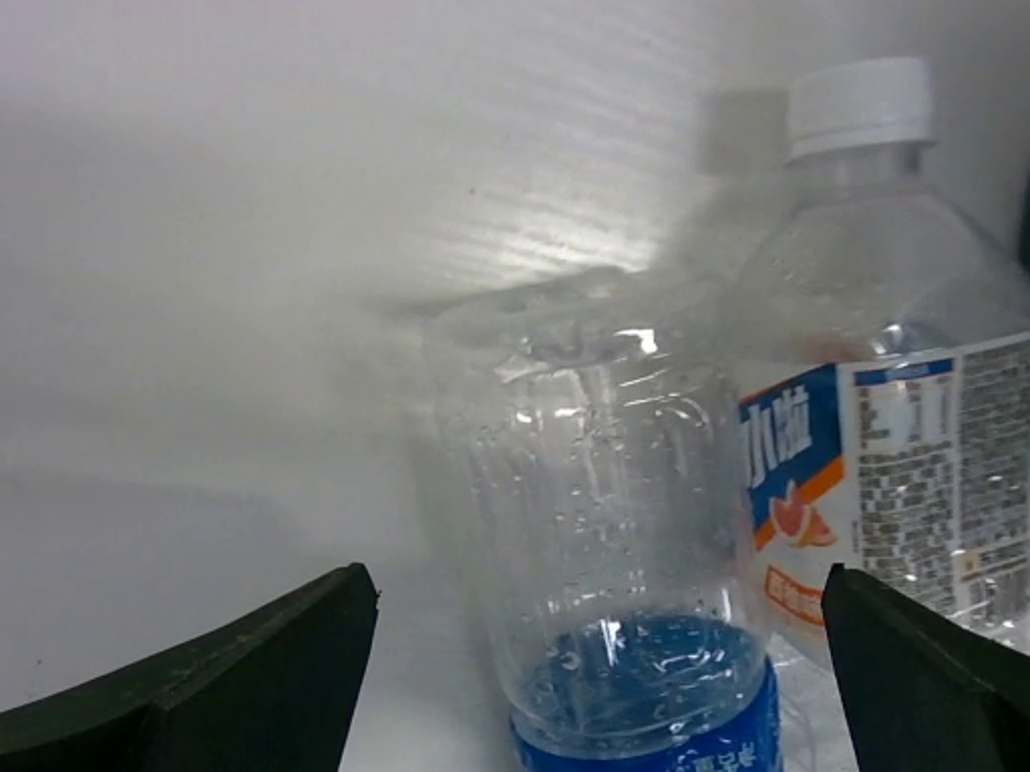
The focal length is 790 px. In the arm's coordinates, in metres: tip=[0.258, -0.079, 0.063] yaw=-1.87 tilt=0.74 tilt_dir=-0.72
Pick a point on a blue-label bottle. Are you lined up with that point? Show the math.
Blue-label bottle: pixel (644, 686)
Where the gripper would land, going straight down: (525, 512)
Error right in the picture: about 0.016 m
Error up in the picture: about -0.033 m
Picture right, in the arm's axes = (cos(yaw), sin(yaw)) = (cos(-1.87), sin(-1.87)) = (-0.295, -0.956)
Picture up, in the arm's axes = (-sin(yaw), cos(yaw)) = (0.956, -0.295)
Move = error right * picture right + error up * picture up = 0.016 * (-0.295, -0.956) + (-0.033) * (0.956, -0.295) = (-0.036, -0.006) m
Goal = tip + move = (0.258, -0.079) + (-0.036, -0.006) = (0.222, -0.085) m
Length of the move = sqrt((-0.036)^2 + (-0.006)^2) = 0.036 m
Lined up (within 0.02 m)? 0.036 >= 0.02, so no
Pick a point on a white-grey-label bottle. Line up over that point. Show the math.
White-grey-label bottle: pixel (896, 463)
Where the gripper would land, going straight down: (525, 512)
Error right in the picture: about 0.063 m
Error up in the picture: about 0.019 m
Picture right, in the arm's axes = (cos(yaw), sin(yaw)) = (cos(-1.87), sin(-1.87)) = (-0.295, -0.956)
Picture up, in the arm's axes = (-sin(yaw), cos(yaw)) = (0.956, -0.295)
Move = error right * picture right + error up * picture up = 0.063 * (-0.295, -0.956) + 0.019 * (0.956, -0.295) = (0.000, -0.066) m
Goal = tip + move = (0.258, -0.079) + (0.000, -0.066) = (0.258, -0.145) m
Length of the move = sqrt(0.000^2 + (-0.066)^2) = 0.066 m
Lined up before moving (within 0.02 m)? 0.066 >= 0.02, so no
